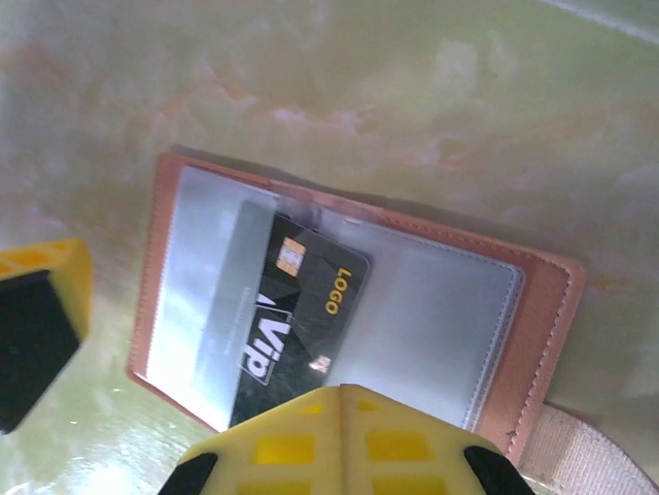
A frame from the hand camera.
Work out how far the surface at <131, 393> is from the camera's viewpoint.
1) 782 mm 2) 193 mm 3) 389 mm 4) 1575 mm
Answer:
2) 193 mm
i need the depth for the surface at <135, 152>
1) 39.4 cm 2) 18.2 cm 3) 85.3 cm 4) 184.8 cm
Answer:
2) 18.2 cm
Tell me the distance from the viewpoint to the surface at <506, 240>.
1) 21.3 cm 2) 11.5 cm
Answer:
2) 11.5 cm
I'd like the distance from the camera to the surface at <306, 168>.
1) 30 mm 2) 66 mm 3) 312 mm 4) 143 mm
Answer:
4) 143 mm
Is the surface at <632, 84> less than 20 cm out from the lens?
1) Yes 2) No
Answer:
1) Yes
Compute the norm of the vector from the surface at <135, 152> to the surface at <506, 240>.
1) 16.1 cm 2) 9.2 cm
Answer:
1) 16.1 cm
